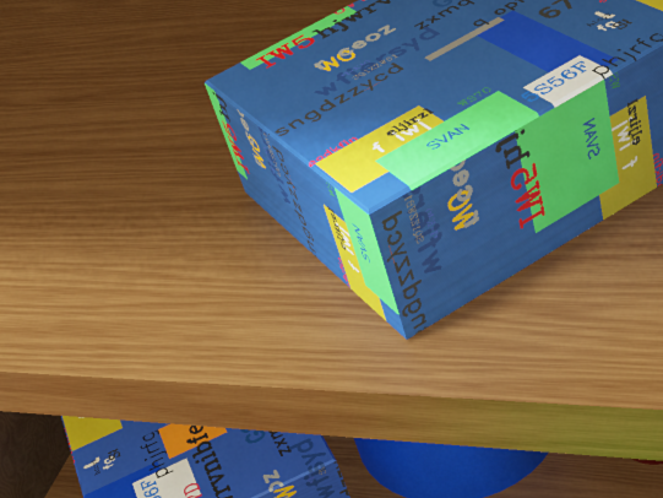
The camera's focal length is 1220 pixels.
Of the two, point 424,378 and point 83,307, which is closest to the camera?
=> Point 424,378
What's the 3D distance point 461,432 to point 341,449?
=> ~10.3 in
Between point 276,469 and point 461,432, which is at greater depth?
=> Point 276,469
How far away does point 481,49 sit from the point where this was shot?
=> ~12.1 in
